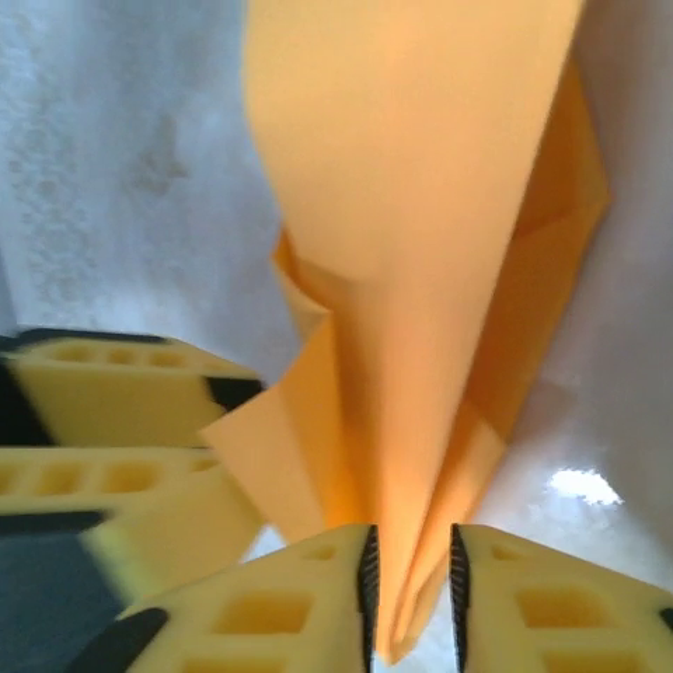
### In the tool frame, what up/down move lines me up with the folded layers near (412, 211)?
0.048 metres up

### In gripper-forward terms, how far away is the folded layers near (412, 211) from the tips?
0.042 metres

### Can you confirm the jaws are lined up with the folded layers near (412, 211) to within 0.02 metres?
no

